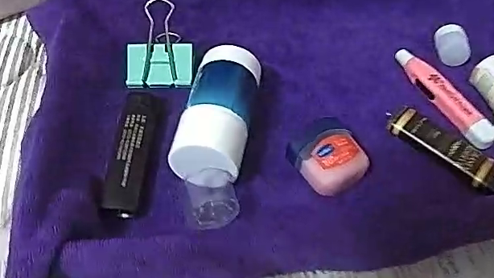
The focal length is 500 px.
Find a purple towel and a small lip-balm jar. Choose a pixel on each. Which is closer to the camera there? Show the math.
Purple towel: at (324, 31), depth ≈ 34.3 cm
Small lip-balm jar: at (329, 155), depth ≈ 25.2 cm
Compare the depths: 25.2 < 34.3
Closer to the camera: small lip-balm jar
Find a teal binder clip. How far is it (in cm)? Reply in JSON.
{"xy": [159, 64], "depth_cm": 29.5}
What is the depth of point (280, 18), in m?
0.343
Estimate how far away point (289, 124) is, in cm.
28.9
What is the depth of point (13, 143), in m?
0.272
